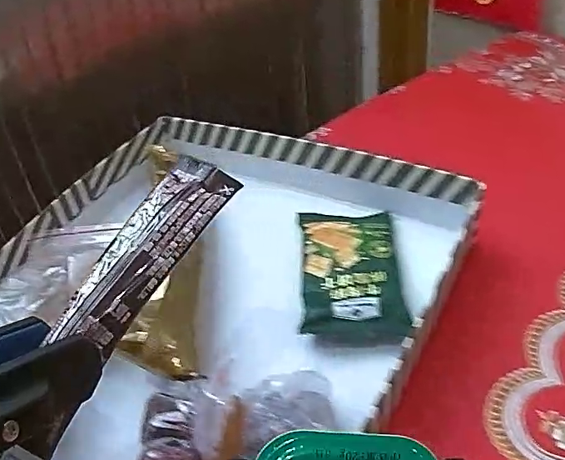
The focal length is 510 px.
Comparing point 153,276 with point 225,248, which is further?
point 225,248

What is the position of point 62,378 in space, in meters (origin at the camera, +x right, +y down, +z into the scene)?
(-0.058, 0.036, 0.120)

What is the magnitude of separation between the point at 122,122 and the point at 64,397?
1.395 feet

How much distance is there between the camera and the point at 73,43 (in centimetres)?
42.6

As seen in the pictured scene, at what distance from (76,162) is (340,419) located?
39.0 centimetres

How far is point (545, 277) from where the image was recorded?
25.0 centimetres

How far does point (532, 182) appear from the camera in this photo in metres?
0.32

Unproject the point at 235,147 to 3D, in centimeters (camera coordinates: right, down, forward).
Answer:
(-3.0, -5.3, 32.9)

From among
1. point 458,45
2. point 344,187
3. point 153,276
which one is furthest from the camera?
point 458,45

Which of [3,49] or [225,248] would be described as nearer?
[225,248]

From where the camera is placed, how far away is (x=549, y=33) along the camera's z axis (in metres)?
0.59

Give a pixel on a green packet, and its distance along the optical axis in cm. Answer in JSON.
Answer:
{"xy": [351, 275], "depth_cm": 24.5}

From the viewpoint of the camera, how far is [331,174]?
0.30m

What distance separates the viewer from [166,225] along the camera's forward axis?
0.507 feet

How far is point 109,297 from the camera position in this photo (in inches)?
5.56

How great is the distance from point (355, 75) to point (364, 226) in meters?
0.53

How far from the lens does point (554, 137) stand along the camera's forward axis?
0.37m

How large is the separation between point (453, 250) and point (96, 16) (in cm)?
39.2
